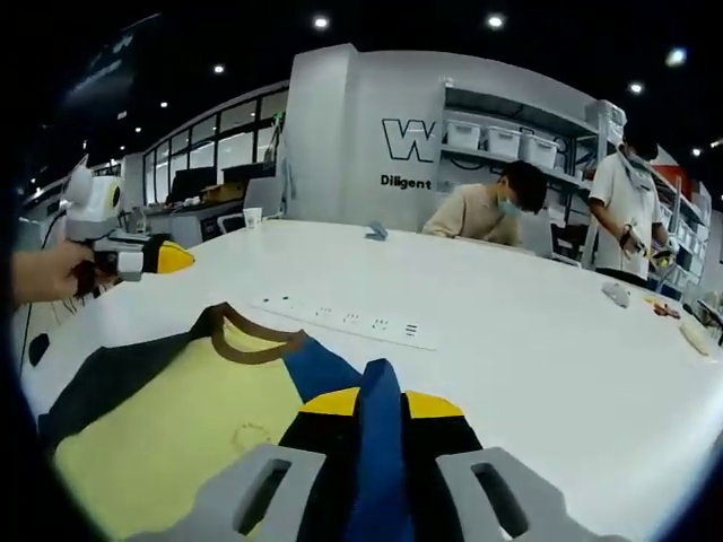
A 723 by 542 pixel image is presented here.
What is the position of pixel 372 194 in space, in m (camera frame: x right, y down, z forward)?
(-0.011, -0.947, 2.449)

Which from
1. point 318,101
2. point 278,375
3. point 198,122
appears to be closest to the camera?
point 278,375

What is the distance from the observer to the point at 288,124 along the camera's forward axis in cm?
205.7

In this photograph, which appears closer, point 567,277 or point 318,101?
point 567,277

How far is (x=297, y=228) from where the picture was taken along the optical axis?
0.829 metres

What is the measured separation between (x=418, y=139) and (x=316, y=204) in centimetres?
127.0

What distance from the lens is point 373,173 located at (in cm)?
235.9

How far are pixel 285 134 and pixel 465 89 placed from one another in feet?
5.944

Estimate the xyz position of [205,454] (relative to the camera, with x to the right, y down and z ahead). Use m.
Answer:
(-0.137, 0.140, 0.119)

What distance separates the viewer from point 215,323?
269mm

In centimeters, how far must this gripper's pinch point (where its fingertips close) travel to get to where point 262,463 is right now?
9.0

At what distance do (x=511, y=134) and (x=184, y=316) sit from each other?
86.20 inches

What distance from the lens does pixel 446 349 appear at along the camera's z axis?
28.4 cm

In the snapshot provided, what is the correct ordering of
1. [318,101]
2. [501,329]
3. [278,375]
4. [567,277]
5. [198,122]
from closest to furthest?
[278,375] < [501,329] < [567,277] < [318,101] < [198,122]

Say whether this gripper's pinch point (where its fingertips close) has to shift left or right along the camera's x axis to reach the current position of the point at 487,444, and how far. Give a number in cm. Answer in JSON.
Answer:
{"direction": "right", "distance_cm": 9.1}

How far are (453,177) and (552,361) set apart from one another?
7.642 ft

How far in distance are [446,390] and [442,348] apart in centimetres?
6.9

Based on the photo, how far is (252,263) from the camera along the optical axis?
0.497m

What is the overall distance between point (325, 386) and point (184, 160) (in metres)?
5.457

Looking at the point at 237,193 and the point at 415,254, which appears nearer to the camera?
the point at 415,254

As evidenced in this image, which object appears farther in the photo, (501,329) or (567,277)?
(567,277)

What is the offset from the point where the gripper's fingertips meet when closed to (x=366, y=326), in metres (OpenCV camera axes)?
(-0.020, 0.005, 0.193)

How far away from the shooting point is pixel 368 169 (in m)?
2.354

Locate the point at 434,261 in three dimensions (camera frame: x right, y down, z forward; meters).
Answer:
(0.153, -0.054, 0.584)

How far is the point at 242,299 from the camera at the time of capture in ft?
1.166

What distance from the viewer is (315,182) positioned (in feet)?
7.394

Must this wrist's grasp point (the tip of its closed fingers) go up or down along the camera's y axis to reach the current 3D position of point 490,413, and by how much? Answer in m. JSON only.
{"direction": "down", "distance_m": 0.075}
